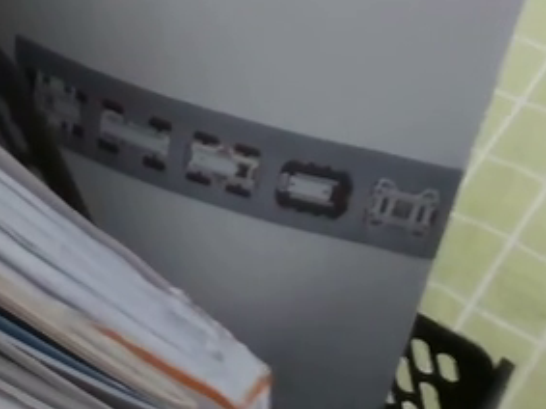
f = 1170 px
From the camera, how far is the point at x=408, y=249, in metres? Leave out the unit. 0.463
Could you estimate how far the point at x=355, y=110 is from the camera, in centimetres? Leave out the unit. 43.1
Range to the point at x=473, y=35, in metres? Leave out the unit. 0.396
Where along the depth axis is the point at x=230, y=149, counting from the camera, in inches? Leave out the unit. 18.2
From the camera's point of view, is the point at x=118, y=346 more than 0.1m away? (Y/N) Y
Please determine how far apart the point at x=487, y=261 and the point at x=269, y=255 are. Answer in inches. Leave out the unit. 8.0
